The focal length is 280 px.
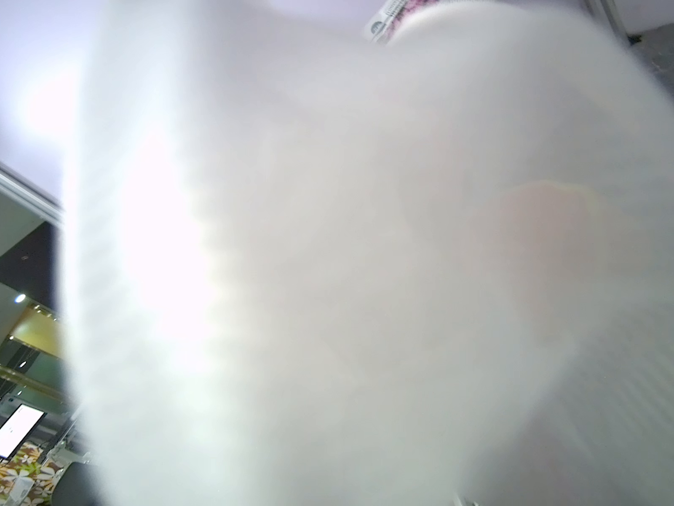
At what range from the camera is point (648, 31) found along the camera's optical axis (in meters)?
0.502

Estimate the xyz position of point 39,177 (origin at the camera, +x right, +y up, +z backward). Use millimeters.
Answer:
(-583, 138, -558)

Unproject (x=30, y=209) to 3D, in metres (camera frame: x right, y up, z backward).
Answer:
(-0.595, 0.079, -0.554)

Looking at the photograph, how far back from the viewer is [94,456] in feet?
0.374

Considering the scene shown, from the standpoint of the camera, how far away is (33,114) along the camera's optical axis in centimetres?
52.1

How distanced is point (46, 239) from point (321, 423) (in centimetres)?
86.0

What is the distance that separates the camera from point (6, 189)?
0.535 metres

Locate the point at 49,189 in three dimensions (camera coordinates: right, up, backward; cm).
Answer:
(-57.2, 11.9, -56.7)

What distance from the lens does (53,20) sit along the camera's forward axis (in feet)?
1.569

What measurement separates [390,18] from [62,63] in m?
0.585

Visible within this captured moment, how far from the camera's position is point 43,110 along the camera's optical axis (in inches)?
20.52

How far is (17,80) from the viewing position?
19.72 inches

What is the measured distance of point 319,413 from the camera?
0.112 meters

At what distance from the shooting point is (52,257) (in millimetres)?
657
